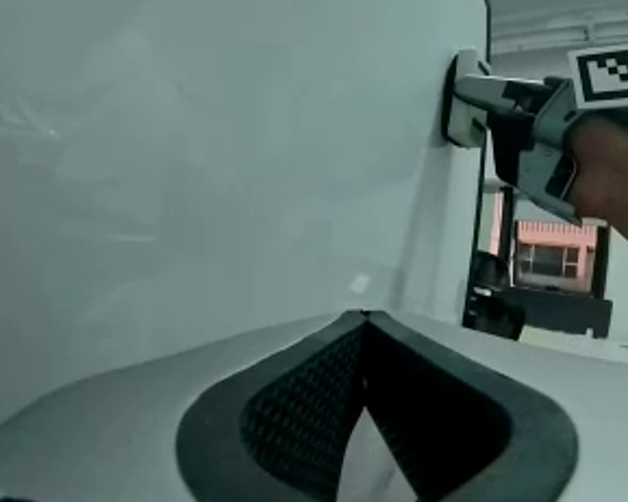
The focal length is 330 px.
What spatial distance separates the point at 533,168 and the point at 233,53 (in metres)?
0.26

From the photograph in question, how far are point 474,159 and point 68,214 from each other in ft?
1.54

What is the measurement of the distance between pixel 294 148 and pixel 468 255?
38.3 centimetres

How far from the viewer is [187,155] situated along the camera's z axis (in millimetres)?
125

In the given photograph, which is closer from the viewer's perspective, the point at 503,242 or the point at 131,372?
the point at 131,372

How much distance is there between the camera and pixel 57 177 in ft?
0.30

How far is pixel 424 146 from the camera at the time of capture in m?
0.29

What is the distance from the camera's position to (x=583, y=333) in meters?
1.68

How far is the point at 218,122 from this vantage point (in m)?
0.13

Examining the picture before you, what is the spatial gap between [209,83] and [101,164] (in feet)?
0.18

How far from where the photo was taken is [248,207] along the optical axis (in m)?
0.15

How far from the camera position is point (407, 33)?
0.23 metres

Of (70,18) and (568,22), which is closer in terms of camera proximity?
(70,18)

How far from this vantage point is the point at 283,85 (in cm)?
15.0

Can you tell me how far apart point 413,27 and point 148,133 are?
0.25 m

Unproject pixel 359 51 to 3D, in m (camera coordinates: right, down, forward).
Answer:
(0.028, -0.131, 0.187)

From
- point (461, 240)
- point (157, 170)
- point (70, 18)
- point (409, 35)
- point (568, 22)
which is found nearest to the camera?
point (70, 18)

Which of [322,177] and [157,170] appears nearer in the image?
[157,170]

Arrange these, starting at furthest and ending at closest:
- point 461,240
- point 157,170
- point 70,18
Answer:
point 461,240, point 157,170, point 70,18

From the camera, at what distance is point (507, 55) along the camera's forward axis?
81.79 inches

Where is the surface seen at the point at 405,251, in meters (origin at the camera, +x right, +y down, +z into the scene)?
(0.080, 0.002, 0.288)

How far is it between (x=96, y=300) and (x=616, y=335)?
2.58m

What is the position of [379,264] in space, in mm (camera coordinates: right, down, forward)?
(50, 11, 256)
